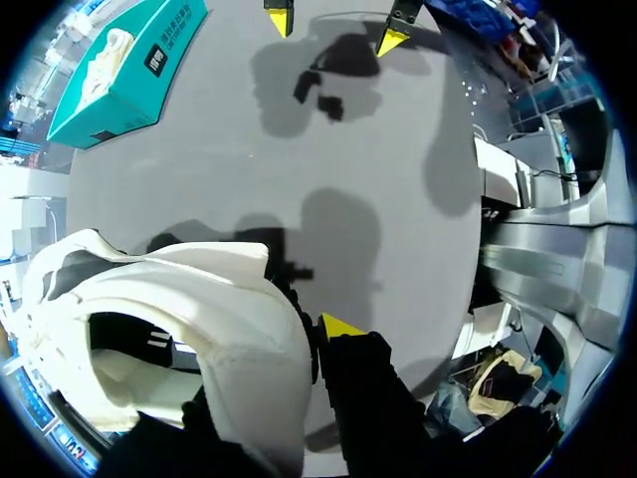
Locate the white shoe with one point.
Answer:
(198, 289)

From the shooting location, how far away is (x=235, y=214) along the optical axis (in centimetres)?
28.7

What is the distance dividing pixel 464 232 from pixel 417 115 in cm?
22.5

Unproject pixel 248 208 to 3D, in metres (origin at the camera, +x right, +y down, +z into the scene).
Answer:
(-0.090, -0.042, 0.288)

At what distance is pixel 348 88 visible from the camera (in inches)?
10.96

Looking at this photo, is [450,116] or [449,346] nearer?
[450,116]

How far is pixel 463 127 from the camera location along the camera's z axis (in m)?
0.292

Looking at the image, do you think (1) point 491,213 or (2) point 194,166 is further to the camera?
(1) point 491,213

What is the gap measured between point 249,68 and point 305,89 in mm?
114

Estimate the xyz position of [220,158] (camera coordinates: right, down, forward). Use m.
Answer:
(-0.136, -0.119, 0.279)

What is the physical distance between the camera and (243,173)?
28.3 centimetres

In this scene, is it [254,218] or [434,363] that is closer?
[254,218]

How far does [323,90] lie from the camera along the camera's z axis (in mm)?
277

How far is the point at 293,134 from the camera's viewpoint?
0.925 ft

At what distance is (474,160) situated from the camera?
0.298 m

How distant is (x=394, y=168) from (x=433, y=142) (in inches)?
3.99

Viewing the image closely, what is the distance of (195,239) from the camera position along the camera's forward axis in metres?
0.286

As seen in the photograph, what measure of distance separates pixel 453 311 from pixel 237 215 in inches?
16.36
